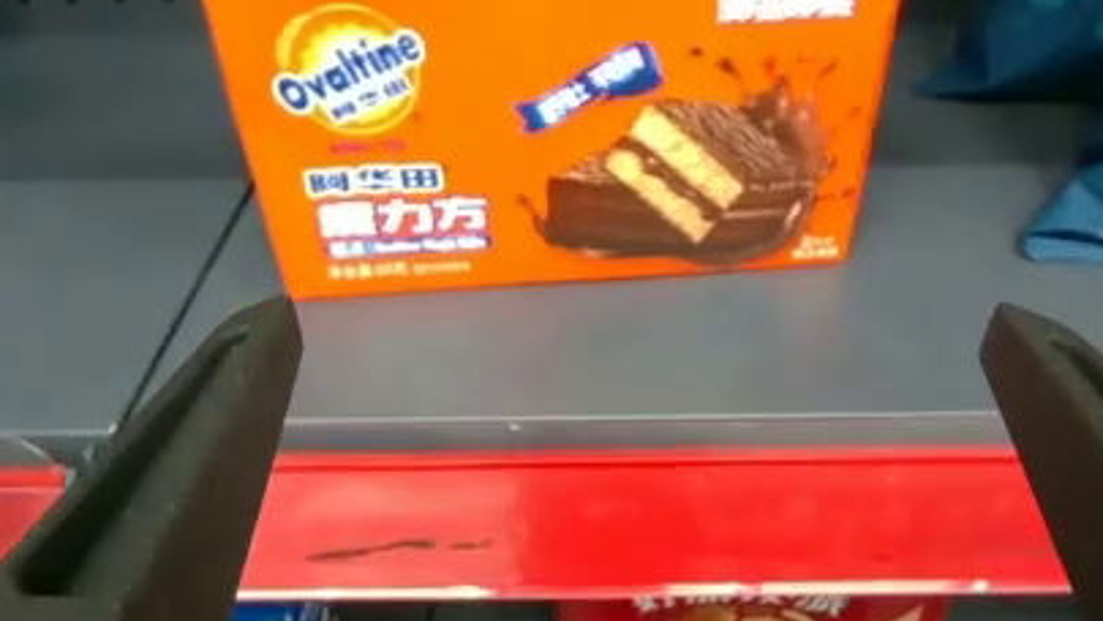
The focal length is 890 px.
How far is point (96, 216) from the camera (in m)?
0.353
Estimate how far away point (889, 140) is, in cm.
39.1
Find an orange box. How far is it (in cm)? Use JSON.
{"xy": [554, 88], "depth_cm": 27.0}
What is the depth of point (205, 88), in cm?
44.1
